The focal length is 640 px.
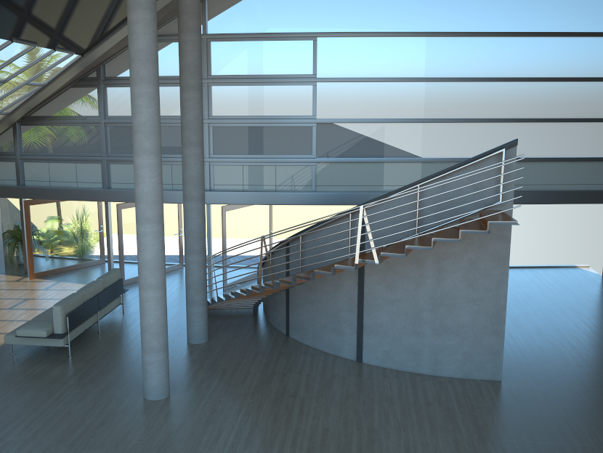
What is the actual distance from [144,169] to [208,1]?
7121 millimetres

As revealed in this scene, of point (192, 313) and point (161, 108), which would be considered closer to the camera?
point (192, 313)

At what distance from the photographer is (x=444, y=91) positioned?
14554mm

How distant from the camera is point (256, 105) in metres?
14.5

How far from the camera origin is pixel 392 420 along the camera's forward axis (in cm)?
856

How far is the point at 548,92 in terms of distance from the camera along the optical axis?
48.4 ft

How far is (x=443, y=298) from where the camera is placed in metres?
9.82

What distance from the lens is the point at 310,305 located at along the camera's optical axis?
11128 millimetres

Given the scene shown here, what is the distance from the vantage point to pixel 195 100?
10.6 m

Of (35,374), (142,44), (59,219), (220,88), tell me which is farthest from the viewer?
(59,219)

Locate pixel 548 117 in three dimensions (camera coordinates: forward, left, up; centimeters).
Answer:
(1482, -558, 246)

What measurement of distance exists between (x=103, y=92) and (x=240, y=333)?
690 cm

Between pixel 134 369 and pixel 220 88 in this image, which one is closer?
pixel 134 369

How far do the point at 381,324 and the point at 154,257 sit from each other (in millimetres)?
3788

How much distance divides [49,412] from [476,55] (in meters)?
11.3

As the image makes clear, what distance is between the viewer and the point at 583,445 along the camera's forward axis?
7.99 metres

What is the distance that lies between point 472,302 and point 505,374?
138 centimetres

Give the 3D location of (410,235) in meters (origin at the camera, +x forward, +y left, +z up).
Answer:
(9.83, -1.65, -0.13)

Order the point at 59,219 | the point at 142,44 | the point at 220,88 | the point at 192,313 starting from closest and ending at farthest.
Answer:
the point at 142,44 < the point at 192,313 < the point at 220,88 < the point at 59,219

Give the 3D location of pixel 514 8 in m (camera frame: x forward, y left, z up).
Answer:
(14.40, -4.67, 4.78)

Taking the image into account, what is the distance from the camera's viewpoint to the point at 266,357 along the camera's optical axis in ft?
35.2

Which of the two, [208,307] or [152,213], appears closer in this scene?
[152,213]

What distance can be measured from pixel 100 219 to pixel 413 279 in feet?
33.7
